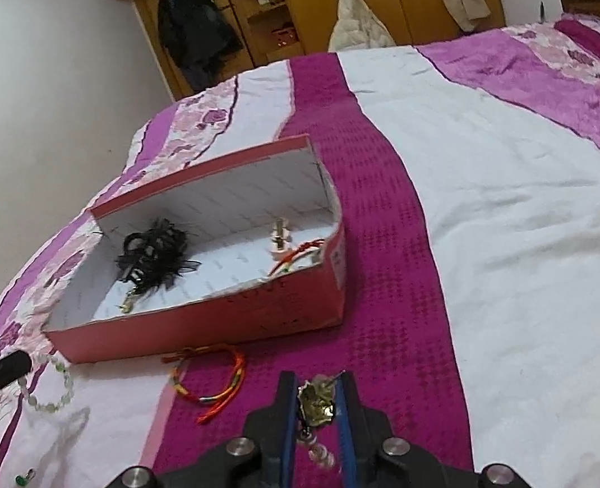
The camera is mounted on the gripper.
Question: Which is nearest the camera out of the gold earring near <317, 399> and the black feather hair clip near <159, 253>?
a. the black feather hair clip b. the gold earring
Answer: b.

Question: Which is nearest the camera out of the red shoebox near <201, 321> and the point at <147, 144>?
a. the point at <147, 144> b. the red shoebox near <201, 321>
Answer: b.

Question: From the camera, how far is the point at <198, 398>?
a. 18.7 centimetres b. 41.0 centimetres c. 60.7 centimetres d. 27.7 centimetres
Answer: a.

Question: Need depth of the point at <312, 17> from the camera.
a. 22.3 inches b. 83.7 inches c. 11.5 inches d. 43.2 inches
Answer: b.

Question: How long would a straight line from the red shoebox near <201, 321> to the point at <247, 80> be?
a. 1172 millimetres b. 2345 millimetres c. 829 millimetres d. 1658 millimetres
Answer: a.

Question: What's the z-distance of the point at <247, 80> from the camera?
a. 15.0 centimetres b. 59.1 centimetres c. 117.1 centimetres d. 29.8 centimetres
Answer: c.

